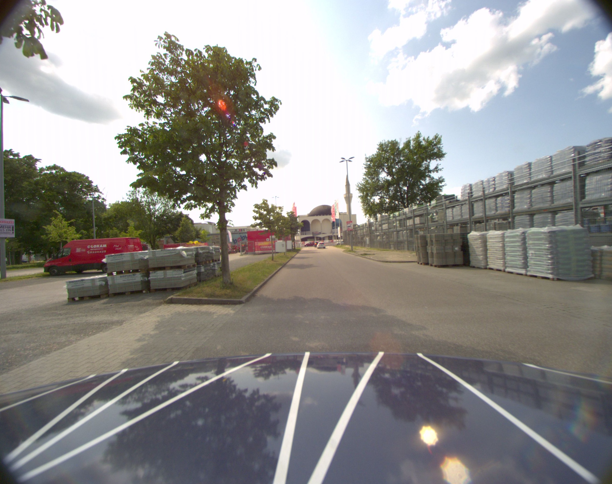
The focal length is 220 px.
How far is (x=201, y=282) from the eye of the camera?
7.88m

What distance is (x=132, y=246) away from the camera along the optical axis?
16998mm

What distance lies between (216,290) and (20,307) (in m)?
6.97

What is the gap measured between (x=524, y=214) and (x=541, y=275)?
536 centimetres

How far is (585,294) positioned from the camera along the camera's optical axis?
218 inches

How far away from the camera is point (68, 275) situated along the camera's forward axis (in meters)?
16.8

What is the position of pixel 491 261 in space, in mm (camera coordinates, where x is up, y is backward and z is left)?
(-794, -8979, -7692)

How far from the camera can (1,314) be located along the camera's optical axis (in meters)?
6.67

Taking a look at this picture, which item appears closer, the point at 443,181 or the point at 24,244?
the point at 443,181

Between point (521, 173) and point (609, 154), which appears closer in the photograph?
point (609, 154)

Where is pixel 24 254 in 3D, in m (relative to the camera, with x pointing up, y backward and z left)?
(-2.46, -43.58, 55.53)

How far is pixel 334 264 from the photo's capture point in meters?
15.4

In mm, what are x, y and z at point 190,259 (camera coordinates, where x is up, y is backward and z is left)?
(-605, -7758, 4076)

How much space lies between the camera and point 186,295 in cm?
655

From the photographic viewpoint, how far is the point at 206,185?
539 centimetres

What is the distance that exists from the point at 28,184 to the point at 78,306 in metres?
62.5

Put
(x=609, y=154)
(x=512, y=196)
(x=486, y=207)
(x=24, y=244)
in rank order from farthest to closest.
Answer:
(x=24, y=244) > (x=486, y=207) > (x=512, y=196) > (x=609, y=154)

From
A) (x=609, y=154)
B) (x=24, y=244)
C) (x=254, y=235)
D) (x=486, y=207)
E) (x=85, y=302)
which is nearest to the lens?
(x=85, y=302)

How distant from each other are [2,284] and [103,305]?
47.4 ft

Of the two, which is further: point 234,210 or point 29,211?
point 29,211

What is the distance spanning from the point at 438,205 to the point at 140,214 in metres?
70.0

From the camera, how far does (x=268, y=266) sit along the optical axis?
13.8 meters

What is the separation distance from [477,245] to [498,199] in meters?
4.84
